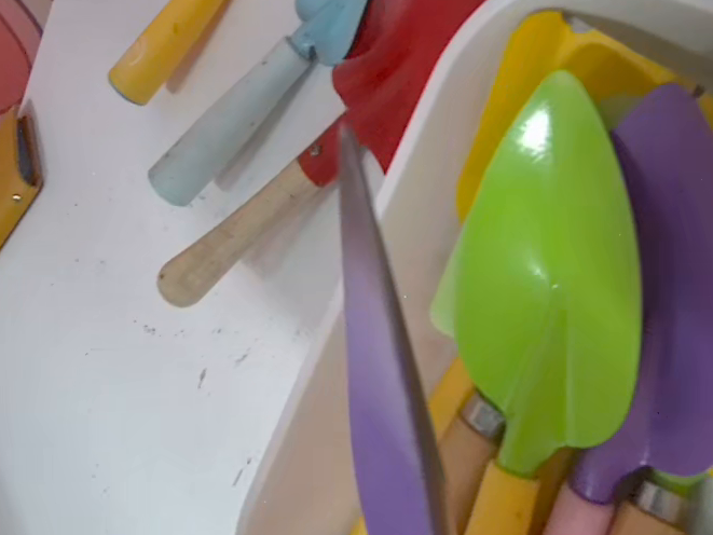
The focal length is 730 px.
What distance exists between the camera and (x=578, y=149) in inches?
7.50

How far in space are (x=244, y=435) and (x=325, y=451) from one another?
121 mm

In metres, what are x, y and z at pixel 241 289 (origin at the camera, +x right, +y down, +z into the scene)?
(-0.057, 0.010, 0.394)

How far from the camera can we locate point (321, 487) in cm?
27.5

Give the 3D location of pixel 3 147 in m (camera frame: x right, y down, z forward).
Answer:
(-0.257, -0.086, 0.589)

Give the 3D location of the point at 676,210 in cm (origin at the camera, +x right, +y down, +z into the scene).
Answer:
(8.1, -1.3, 17.2)

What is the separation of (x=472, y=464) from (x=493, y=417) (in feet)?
0.051

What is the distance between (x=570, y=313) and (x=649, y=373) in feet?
0.087

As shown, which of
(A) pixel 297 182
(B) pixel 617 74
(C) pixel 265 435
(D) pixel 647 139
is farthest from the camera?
(C) pixel 265 435

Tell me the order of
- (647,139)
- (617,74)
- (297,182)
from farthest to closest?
(297,182) → (617,74) → (647,139)

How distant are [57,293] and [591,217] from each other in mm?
440

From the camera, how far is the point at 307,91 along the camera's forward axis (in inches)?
14.69

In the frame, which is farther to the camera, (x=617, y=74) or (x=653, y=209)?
(x=617, y=74)

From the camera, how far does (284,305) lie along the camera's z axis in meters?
0.369

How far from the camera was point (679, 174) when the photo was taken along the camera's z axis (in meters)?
0.171

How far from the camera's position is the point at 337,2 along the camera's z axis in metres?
0.345

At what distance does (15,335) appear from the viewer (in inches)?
22.74

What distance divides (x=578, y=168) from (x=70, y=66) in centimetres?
47.4

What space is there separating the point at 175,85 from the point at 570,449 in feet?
1.104

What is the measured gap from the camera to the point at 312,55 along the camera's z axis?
36.6 cm

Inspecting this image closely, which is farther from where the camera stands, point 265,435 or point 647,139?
point 265,435

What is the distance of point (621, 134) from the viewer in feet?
0.608
